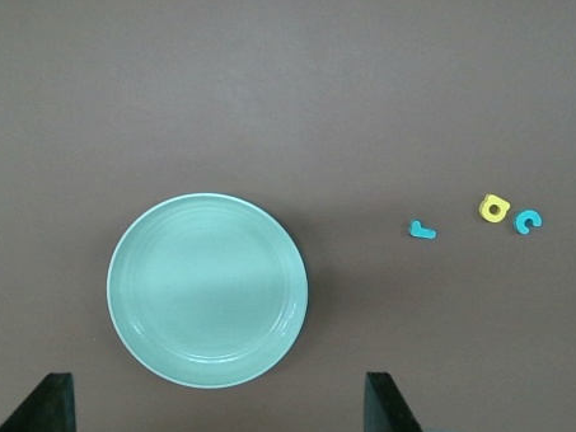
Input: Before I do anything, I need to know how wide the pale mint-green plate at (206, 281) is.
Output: 19.6 centimetres
